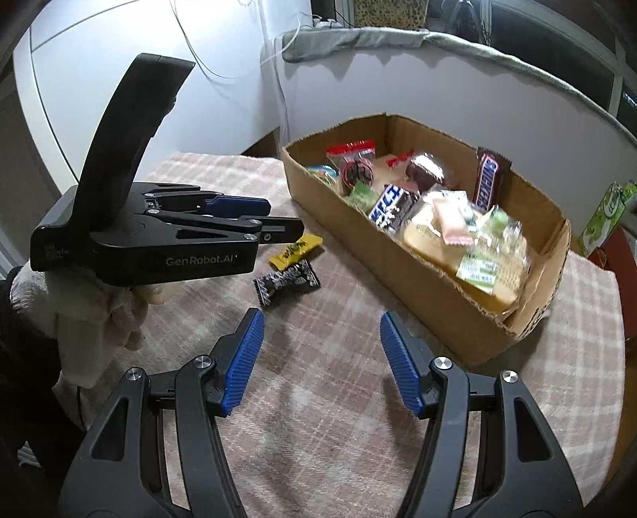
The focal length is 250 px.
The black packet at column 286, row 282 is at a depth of 0.19 m.
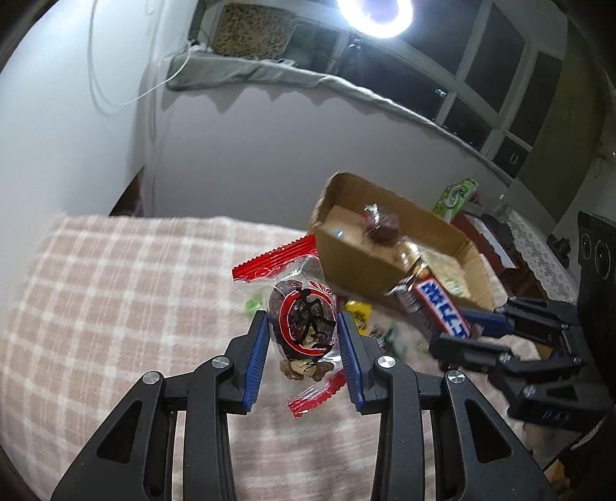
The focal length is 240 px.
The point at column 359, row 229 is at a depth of 0.35 m.
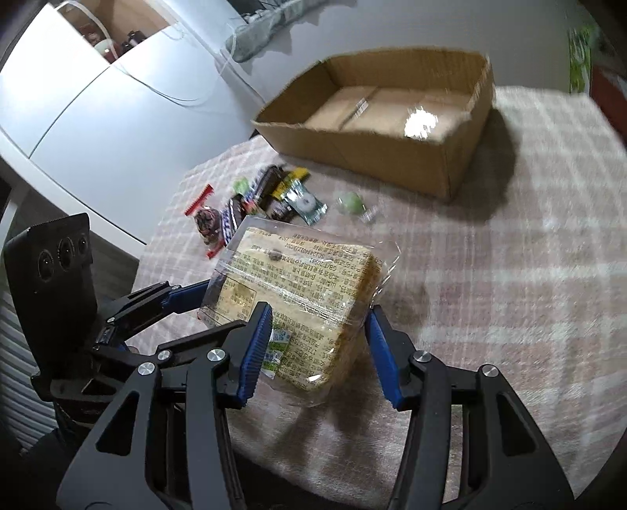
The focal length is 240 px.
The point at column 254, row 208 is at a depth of 0.25 m.
